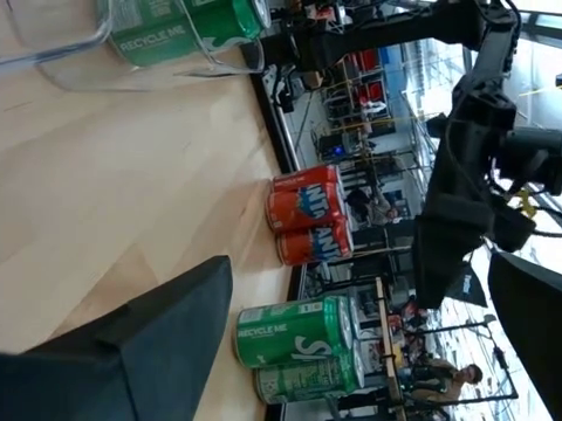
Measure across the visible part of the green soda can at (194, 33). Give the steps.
Actual span ≈ 12.2 cm
Edge pixels: (111, 33), (259, 33)
Apparent span = 259 - 111 = 148 px
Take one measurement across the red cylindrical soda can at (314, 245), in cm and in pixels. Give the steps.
Actual span ≈ 6.0 cm
Edge pixels: (310, 230), (318, 261)
Apparent span = √((318 - 310)² + (261 - 230)²) = 32 px
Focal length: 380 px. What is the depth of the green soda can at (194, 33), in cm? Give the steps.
Distance = focal length · actual span / apparent span = 380 · 12.2 / 148 = 31.3 cm
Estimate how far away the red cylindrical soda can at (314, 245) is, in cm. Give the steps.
Distance = focal length · actual span / apparent span = 380 · 6.0 / 32 = 71.2 cm
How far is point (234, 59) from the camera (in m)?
0.648
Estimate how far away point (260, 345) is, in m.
0.424
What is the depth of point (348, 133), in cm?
461.3
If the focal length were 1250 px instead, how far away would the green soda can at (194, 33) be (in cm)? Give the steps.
Distance = focal length · actual span / apparent span = 1250 · 12.2 / 148 = 103.0 cm
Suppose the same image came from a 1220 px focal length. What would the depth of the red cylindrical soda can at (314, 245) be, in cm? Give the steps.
Distance = focal length · actual span / apparent span = 1220 · 6.0 / 32 = 228.8 cm
